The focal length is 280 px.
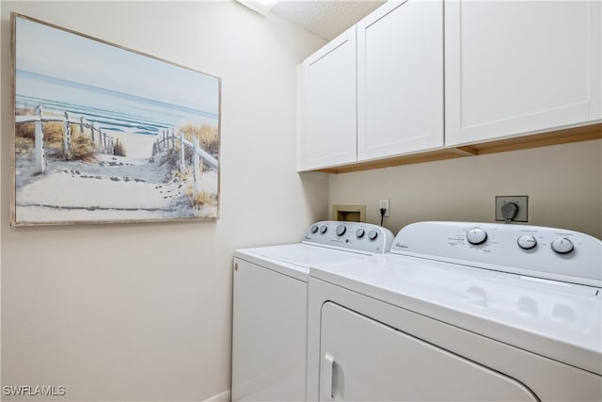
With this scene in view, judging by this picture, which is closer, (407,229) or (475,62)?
(475,62)

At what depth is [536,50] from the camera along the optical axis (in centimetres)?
92

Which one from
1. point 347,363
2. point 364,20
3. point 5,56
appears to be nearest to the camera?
point 347,363

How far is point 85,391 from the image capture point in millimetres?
1208

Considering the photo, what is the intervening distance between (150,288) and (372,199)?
134cm

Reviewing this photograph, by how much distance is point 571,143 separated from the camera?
1091 mm

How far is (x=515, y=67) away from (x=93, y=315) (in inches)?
75.8

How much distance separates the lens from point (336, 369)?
0.92 m

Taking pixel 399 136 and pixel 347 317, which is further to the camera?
pixel 399 136

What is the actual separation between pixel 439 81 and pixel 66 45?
5.01 ft

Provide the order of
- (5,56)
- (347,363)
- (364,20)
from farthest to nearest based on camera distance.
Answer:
(364,20)
(5,56)
(347,363)

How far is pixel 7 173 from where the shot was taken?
3.42ft

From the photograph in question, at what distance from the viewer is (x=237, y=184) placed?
5.40 ft

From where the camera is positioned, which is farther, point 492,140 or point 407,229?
point 407,229

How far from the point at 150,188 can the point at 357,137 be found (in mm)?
1074

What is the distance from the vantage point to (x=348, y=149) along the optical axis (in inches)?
61.4

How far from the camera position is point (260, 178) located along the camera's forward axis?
1.74 metres

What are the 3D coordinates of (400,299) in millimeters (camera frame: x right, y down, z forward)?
(261, 260, 736)

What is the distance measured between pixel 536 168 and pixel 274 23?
65.9 inches

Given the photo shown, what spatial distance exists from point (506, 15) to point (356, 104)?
68 centimetres

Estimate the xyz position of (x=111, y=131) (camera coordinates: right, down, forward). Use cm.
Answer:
(-83, -30, 123)

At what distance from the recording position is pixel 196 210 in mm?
1474

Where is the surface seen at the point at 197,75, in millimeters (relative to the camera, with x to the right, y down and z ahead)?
(-550, -662, 1482)
